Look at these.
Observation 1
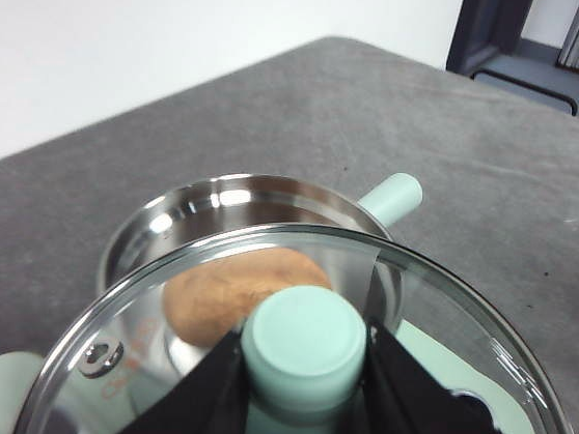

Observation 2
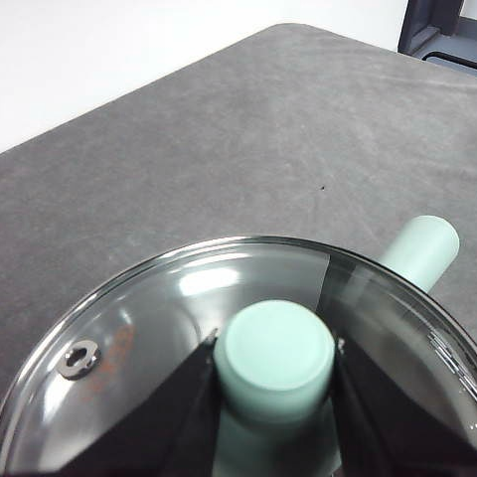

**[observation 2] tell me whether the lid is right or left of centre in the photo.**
Left.

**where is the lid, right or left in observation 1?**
Left.

